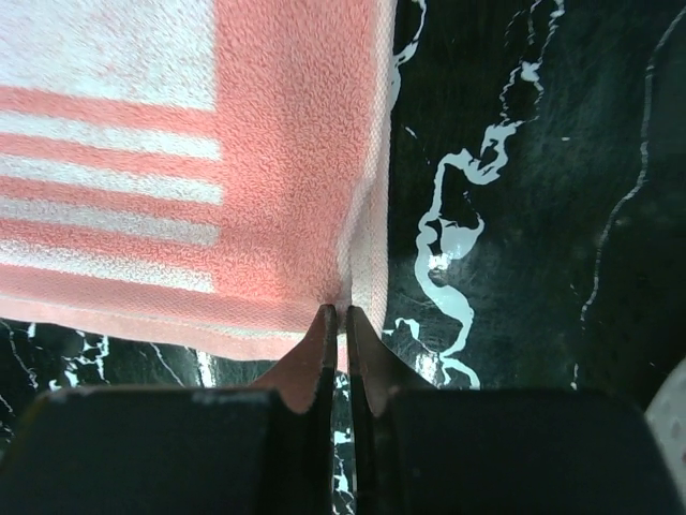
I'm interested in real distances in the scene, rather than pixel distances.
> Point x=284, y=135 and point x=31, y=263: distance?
Point x=31, y=263 lies at a distance from point x=284, y=135 of about 12.9 centimetres.
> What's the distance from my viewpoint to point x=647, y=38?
From the lens, point x=647, y=38 is about 11.6 centimetres away.
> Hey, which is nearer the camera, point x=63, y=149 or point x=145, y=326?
Comparing point x=63, y=149 with point x=145, y=326, the nearer to the camera is point x=63, y=149.
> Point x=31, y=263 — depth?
The distance between the camera and point x=31, y=263 comes out to 17.9 centimetres.
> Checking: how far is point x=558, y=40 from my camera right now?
Point x=558, y=40 appears at a camera distance of 12.1 centimetres.
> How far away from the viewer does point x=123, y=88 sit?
Point x=123, y=88 appears at a camera distance of 14.3 centimetres.
